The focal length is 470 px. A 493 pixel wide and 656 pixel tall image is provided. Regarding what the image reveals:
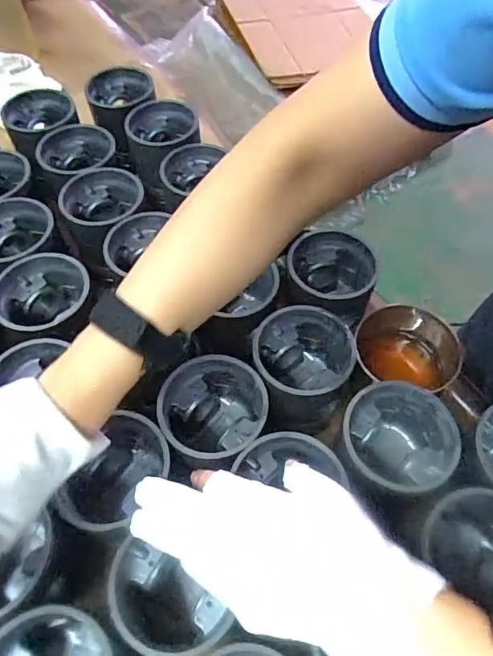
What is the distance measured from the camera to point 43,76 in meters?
0.86

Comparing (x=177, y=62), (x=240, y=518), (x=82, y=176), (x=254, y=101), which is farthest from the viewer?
(x=177, y=62)

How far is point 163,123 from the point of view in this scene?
629 millimetres

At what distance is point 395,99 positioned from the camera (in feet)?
0.79

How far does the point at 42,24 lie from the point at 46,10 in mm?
34

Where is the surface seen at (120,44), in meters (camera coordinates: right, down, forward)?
(-0.274, -0.620, 1.022)

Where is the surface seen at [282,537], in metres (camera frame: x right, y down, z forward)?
(0.023, 0.133, 0.296)

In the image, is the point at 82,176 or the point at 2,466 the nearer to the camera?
the point at 2,466

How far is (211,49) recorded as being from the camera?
236.0cm

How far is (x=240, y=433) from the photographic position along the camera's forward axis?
392 millimetres

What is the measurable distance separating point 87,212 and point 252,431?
0.34m

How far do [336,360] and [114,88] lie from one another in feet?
1.68

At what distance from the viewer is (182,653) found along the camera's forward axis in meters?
0.29

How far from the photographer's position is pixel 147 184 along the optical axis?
0.64 metres

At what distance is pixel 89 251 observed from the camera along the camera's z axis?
1.845 ft

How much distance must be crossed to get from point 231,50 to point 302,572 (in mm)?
2576

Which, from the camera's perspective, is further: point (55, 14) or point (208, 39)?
point (208, 39)

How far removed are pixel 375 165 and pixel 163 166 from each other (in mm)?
333

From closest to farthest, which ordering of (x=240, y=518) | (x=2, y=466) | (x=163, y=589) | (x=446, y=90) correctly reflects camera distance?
1. (x=446, y=90)
2. (x=2, y=466)
3. (x=240, y=518)
4. (x=163, y=589)

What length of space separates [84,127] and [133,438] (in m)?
0.41

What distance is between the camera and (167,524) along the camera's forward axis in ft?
1.07

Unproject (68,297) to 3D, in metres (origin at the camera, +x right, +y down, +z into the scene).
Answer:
(-0.195, -0.034, 0.515)

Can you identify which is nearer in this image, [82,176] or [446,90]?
[446,90]
